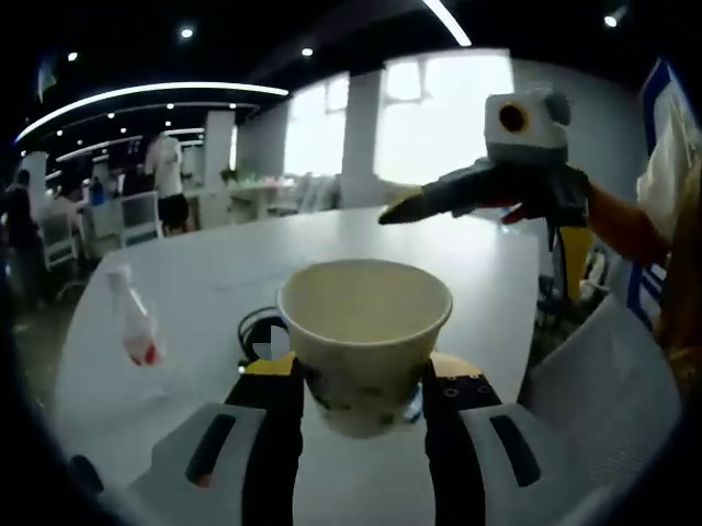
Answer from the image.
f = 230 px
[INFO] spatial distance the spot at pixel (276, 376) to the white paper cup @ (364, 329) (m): 0.06
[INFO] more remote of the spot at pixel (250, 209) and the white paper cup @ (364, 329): spot at pixel (250, 209)
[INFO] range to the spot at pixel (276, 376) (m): 0.09
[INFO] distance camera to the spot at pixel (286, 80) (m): 3.50
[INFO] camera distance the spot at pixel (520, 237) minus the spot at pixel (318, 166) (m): -2.40
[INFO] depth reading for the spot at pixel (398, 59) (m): 2.20
